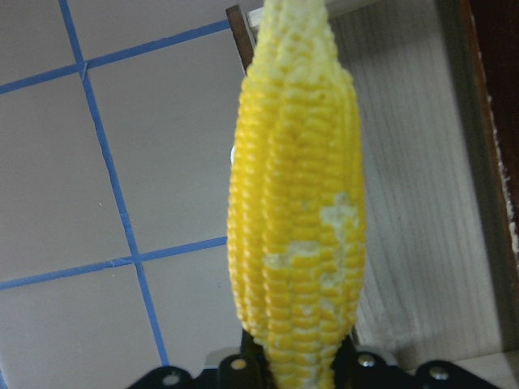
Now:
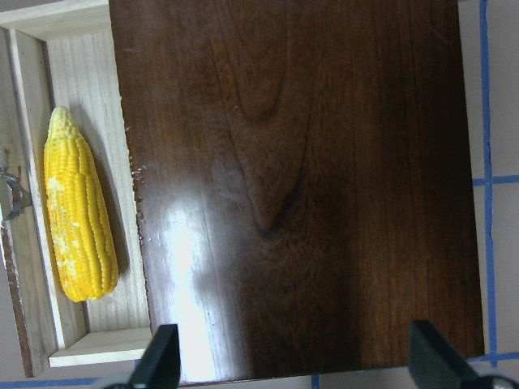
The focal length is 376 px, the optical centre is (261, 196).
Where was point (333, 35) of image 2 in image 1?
out of view
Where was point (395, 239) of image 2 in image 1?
out of view
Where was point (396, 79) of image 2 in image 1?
out of view
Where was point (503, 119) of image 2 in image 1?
out of view
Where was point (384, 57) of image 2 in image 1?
out of view
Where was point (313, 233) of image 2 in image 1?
out of view
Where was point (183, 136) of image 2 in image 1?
out of view
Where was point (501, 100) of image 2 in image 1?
out of view
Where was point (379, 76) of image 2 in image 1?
out of view
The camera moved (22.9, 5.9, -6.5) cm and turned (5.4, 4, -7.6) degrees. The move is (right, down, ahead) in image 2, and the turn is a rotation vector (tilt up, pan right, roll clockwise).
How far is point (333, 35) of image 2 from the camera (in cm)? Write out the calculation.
Match in image 1: out of view, so can't triangulate
Estimated depth ≈ 28.6 cm
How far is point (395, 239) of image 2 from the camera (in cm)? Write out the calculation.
Match in image 1: out of view, so can't triangulate
Estimated depth ≈ 29.4 cm
